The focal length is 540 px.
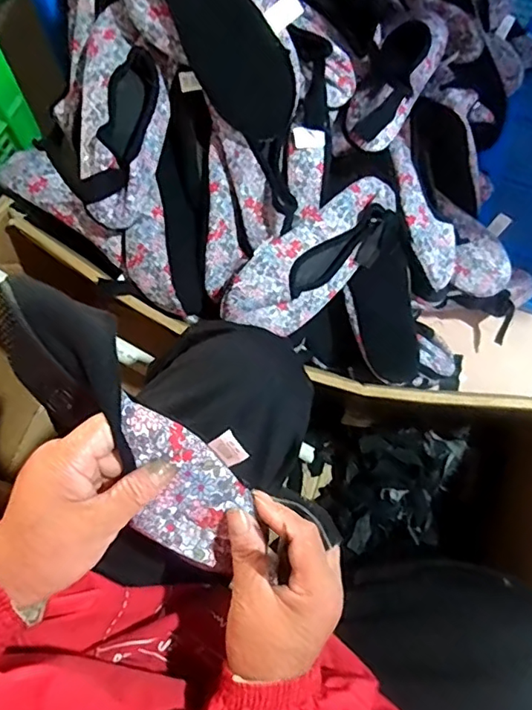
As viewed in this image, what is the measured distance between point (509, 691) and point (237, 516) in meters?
0.31

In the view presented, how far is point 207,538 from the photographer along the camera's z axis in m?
0.35

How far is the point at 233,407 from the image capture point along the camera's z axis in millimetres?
412

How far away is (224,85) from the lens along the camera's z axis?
58.4 cm

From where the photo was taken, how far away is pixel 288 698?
12.10 inches

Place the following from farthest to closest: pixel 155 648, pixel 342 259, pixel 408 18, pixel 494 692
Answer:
1. pixel 408 18
2. pixel 342 259
3. pixel 494 692
4. pixel 155 648

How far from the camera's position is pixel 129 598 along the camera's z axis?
390mm

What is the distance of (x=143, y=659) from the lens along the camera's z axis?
0.38 meters

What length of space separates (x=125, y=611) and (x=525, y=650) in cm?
34.4

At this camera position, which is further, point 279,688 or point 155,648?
point 155,648

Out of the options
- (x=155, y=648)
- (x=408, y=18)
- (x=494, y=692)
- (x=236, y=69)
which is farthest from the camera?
(x=408, y=18)

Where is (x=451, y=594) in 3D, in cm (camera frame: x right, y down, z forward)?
(17.1, 22.1, 48.4)

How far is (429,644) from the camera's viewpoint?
46.8 cm

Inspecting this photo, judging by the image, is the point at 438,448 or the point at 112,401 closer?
the point at 112,401

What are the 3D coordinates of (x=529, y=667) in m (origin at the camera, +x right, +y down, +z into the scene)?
(0.226, 0.268, 0.448)

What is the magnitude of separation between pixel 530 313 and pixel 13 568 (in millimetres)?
899

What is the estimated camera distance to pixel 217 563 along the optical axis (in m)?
0.35

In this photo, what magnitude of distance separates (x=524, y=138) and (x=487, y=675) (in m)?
0.94

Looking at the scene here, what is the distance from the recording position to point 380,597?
1.636ft

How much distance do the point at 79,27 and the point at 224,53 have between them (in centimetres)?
20.6

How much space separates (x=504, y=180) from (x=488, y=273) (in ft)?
0.99

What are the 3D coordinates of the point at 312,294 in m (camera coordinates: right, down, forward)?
(0.054, -0.069, 0.644)

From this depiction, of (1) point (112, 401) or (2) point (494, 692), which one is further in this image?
(2) point (494, 692)
